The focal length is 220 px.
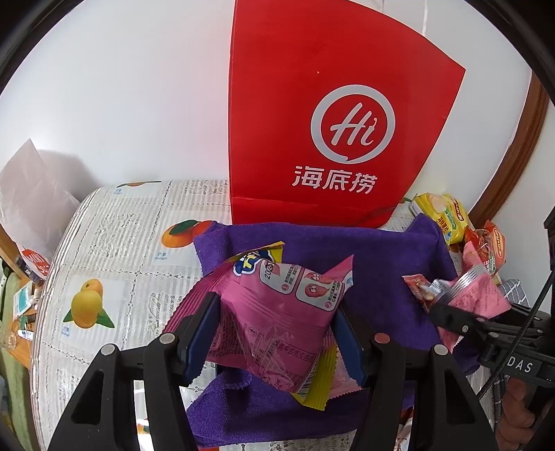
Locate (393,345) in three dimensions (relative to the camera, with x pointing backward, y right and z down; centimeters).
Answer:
(-6.4, 4.5, 4.5)

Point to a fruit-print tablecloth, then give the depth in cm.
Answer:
(113, 264), 20.8 cm

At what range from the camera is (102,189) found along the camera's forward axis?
291mm

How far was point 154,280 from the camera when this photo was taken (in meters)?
0.21

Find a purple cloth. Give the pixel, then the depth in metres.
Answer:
(382,264), 0.260 metres

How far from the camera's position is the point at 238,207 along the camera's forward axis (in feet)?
0.82

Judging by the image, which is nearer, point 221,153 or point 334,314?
point 334,314

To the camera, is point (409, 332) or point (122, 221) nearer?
point (409, 332)

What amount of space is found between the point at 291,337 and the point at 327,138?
0.17m

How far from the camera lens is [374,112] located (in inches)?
6.33

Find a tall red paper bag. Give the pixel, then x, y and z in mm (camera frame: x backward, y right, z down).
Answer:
(332,114), at (-164, 48, -97)

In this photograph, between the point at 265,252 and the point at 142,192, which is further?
the point at 142,192

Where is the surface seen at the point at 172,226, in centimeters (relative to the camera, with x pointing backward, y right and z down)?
(-26.3, -14.2, 0.0)

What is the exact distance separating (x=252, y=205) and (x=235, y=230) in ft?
0.13

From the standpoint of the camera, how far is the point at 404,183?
0.23 meters

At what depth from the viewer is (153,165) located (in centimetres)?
30.4

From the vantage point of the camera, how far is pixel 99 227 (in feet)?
0.79

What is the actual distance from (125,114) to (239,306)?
0.32 m

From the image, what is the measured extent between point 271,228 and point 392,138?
0.16 meters

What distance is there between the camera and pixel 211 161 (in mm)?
317
